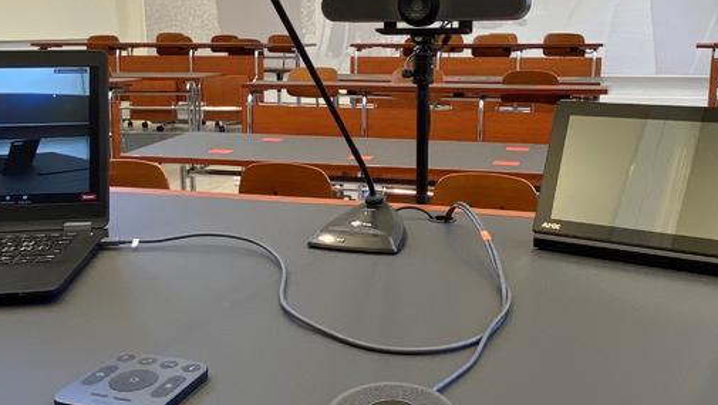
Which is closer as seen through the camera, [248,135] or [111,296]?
[111,296]

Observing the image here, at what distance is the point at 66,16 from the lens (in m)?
7.77

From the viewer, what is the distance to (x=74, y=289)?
0.86 metres

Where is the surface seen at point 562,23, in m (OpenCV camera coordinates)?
(2.09, -1.84, 7.12)

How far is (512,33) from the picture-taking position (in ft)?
23.4

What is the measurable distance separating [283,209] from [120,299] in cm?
43

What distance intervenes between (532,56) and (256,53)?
2925 mm

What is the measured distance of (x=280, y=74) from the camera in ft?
20.6

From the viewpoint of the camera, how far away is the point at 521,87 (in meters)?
3.81

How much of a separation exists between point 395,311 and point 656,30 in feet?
22.9

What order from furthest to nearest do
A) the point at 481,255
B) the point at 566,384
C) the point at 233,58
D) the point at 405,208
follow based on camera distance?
the point at 233,58 → the point at 405,208 → the point at 481,255 → the point at 566,384

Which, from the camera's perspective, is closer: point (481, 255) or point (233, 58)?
point (481, 255)

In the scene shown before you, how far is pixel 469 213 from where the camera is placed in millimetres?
1110

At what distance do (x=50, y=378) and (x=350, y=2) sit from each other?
26.5 inches

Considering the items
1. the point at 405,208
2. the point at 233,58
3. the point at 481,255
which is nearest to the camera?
the point at 481,255

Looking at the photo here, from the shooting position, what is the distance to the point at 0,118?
41.1 inches

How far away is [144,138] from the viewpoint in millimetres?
6418

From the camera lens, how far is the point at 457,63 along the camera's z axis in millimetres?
6349

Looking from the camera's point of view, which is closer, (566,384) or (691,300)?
(566,384)

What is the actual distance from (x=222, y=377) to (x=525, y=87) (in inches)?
135

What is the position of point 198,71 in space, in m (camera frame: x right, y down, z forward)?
(-1.45, -1.19, 6.37)

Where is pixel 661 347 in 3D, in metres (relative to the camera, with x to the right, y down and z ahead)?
(0.29, 0.14, 0.69)

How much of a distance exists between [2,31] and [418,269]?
7.30m
